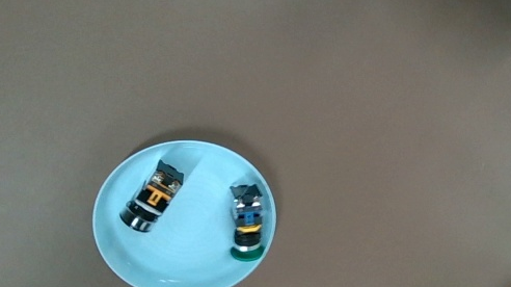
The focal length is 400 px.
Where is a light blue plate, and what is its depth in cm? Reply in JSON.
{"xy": [182, 259], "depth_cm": 45.7}
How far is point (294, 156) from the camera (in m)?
0.446
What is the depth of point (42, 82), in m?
0.359
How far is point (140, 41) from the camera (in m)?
0.366
